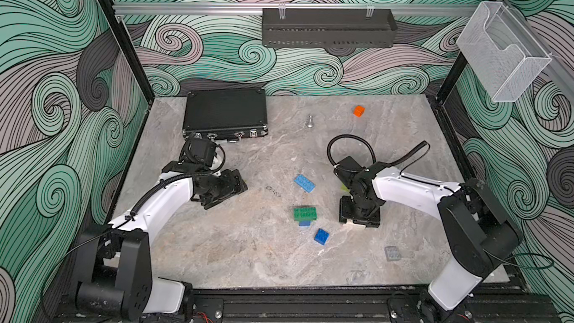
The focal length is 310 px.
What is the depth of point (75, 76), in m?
0.83
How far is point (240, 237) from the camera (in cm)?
87.9
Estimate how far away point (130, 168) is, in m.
1.03
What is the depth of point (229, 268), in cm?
82.5
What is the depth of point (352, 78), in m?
1.22
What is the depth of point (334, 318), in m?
0.75
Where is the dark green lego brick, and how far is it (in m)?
(300, 214), 0.866 m
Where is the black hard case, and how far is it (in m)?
(246, 115), 1.105 m
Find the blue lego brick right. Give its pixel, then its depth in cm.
(321, 236), 86.1 cm
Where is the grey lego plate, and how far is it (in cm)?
(392, 253), 83.1 cm
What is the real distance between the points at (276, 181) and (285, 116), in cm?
28.4
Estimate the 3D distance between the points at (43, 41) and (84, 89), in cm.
17.7
